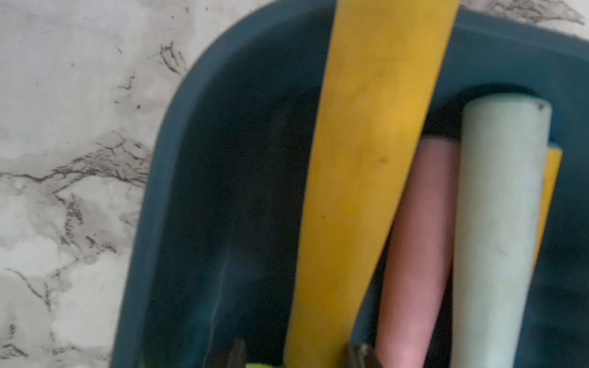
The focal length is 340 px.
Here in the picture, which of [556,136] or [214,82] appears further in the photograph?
[556,136]

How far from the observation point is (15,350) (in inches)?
5.11

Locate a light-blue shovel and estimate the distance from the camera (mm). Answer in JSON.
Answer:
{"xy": [497, 251], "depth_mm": 113}

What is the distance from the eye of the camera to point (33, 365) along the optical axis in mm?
131

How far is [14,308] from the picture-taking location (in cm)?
13.0

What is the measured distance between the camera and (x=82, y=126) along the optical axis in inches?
5.38

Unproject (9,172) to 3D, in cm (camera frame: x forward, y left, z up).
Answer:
(13.2, 11.2, 0.5)

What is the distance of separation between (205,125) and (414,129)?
5.2 centimetres

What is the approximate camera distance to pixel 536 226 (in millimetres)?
115

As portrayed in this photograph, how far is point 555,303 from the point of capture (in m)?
0.145

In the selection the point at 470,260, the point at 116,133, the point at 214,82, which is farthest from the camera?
the point at 116,133

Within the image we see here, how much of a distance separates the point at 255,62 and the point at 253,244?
2.85 inches

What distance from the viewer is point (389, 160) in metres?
0.078

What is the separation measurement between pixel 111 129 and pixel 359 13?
0.369 ft

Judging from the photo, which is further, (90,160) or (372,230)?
(90,160)

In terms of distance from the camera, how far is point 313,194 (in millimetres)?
85

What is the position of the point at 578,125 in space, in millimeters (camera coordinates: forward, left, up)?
(118, -98, 19)

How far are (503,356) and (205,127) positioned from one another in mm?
116
